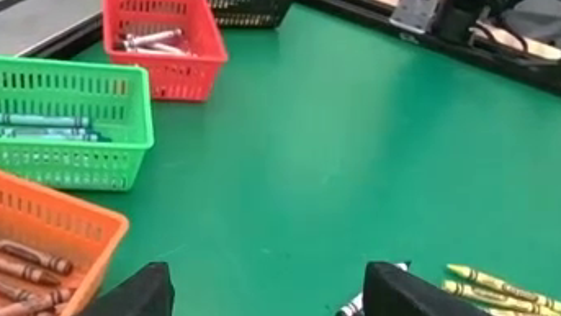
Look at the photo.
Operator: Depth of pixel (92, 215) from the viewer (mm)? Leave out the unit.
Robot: 309
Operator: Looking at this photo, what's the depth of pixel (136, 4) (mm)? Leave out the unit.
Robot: 567
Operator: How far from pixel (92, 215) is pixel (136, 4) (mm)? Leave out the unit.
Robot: 330
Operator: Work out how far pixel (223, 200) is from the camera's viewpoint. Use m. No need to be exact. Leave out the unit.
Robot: 0.43
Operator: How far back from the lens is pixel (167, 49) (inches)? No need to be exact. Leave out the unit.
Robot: 22
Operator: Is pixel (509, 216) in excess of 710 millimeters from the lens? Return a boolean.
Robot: false
